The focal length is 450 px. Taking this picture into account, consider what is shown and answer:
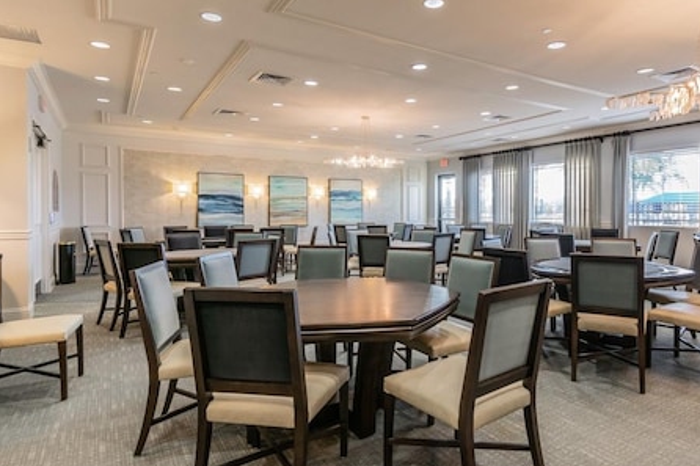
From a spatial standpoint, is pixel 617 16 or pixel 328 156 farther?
pixel 328 156

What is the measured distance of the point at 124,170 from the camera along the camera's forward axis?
9.64 m

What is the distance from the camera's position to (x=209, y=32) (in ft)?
14.0

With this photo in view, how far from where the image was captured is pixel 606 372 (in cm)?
338

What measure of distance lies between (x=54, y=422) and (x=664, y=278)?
426 centimetres

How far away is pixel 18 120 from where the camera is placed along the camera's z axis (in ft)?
17.2

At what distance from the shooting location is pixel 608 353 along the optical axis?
3.30m

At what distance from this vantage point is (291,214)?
37.0 feet

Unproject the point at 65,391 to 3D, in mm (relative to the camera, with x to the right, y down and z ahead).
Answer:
(-1856, 1042, 3257)

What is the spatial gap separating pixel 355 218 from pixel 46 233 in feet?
22.2

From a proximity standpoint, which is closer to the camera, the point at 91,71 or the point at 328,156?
the point at 91,71

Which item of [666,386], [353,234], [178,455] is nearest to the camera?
[178,455]

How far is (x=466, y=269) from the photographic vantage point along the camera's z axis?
121 inches

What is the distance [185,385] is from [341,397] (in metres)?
1.66

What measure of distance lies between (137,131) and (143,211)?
1.62 meters

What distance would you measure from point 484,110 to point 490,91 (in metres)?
1.21

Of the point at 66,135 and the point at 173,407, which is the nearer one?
the point at 173,407

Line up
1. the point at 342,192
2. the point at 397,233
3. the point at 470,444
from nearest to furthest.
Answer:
the point at 470,444 < the point at 397,233 < the point at 342,192

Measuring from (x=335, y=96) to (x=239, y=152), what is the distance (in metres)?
4.83

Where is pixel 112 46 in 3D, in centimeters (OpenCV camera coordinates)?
(-232, -186, 474)

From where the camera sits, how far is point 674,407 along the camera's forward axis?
2742mm

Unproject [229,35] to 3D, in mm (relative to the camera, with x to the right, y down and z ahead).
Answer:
(-1096, -1849, 4335)

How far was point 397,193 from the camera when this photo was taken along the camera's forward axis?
12835mm
